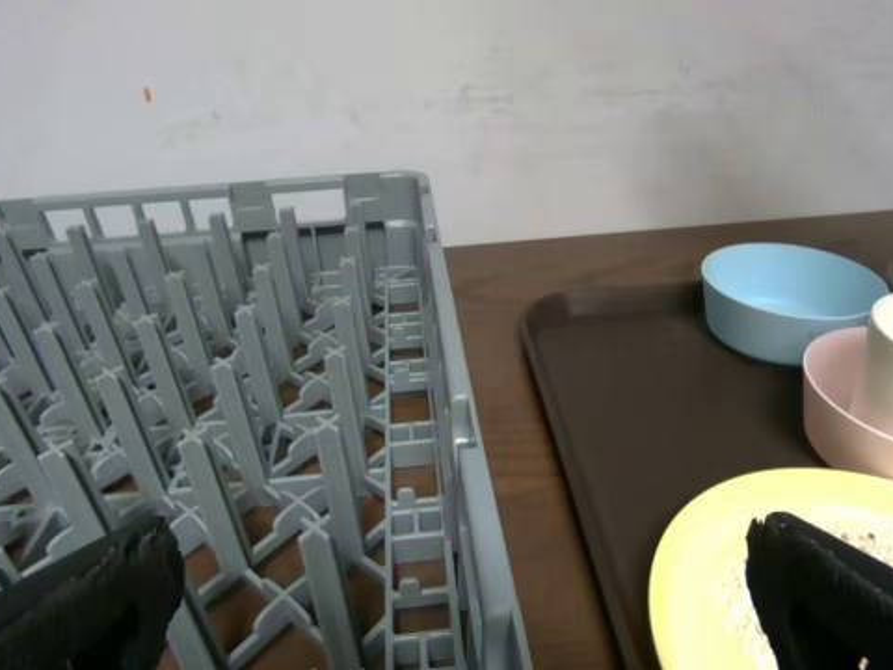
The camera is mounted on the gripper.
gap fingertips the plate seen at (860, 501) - 279mm
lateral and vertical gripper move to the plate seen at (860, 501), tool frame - 195mm right / 127mm down
